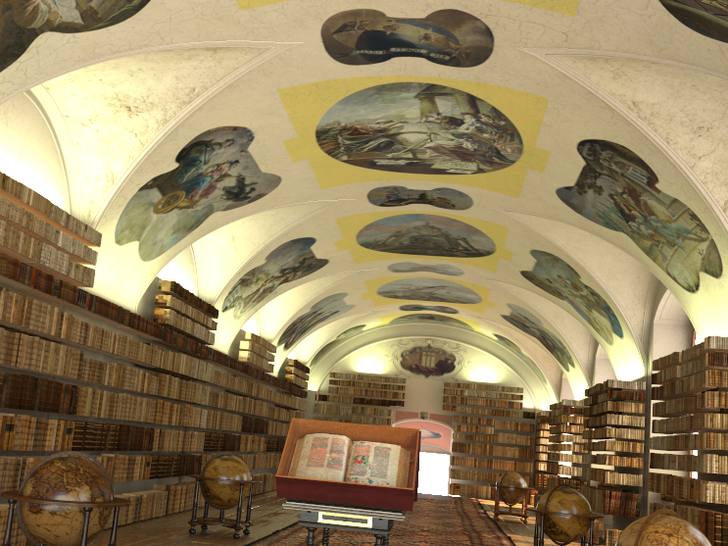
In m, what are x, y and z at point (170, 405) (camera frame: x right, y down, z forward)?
(-4.15, 2.84, 18.42)

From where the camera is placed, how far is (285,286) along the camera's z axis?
2589cm

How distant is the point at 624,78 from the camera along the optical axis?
40.0 feet

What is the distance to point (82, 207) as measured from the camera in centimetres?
1448

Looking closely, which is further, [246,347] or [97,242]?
[246,347]

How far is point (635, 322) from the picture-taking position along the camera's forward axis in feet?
69.2

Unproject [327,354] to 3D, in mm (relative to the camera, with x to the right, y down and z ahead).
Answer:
(-1656, 3701, 39354)

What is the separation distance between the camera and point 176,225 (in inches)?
674

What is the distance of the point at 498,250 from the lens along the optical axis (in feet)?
77.1

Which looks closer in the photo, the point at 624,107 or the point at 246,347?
the point at 624,107

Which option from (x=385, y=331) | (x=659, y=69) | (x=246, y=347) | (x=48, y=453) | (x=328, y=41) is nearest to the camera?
(x=659, y=69)

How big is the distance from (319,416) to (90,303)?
25.7 m

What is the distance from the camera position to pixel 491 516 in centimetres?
2645

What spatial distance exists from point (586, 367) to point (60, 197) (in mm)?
19657

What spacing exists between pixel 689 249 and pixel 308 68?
7.16 metres

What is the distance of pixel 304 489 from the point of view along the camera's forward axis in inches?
308

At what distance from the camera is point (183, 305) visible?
1898cm

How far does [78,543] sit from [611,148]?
9953 millimetres

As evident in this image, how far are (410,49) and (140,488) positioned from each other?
11398 millimetres

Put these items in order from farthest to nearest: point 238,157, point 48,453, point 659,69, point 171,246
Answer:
1. point 171,246
2. point 238,157
3. point 48,453
4. point 659,69

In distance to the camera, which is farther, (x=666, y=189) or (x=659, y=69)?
(x=666, y=189)

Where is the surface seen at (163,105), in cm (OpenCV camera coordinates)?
(-312, -260, 1345)

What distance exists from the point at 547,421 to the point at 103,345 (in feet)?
81.7
